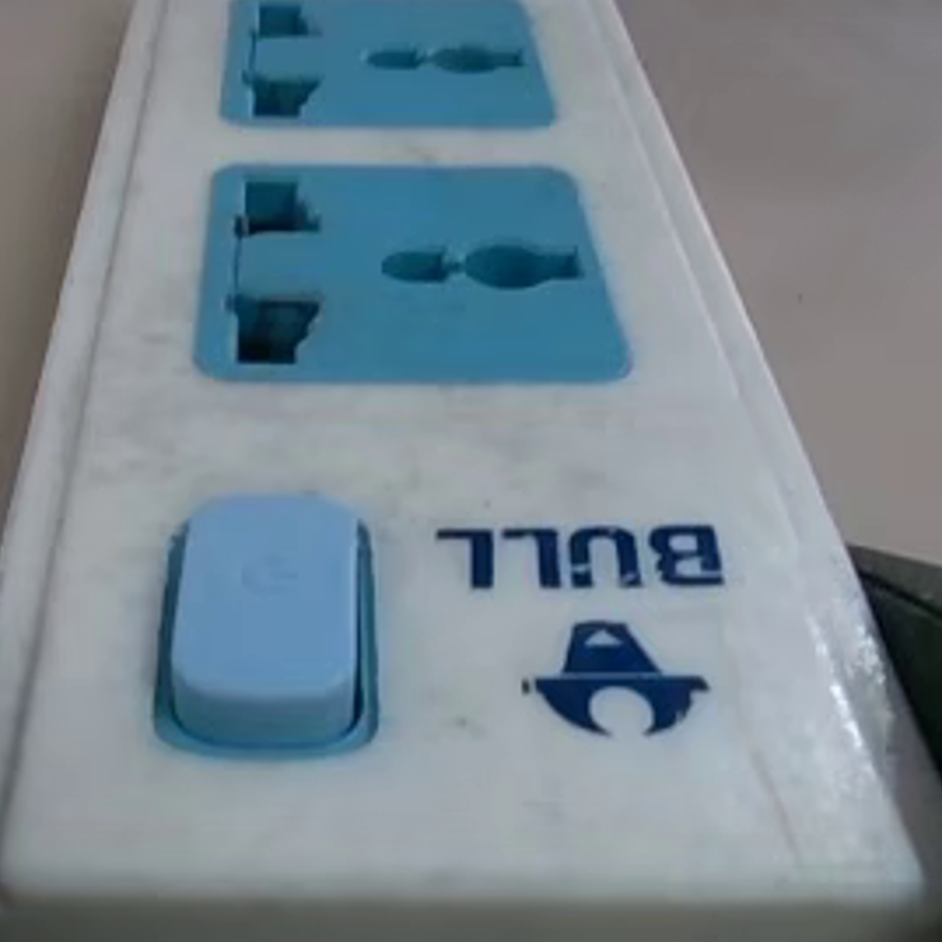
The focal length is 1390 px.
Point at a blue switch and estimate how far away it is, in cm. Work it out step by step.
Location: (264, 656)
Edges: (169, 623), (365, 623)
Apparent span = 365 − 169 = 196 px
Actual span ≈ 1.2 cm
Depth = focal length × actual span / apparent span = 1390 × 1.2 / 196 = 8.5 cm
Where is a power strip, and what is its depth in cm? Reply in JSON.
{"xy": [446, 789], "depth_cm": 7.7}
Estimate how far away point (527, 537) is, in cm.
9.1
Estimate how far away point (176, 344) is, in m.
0.108
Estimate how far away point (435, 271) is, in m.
0.120
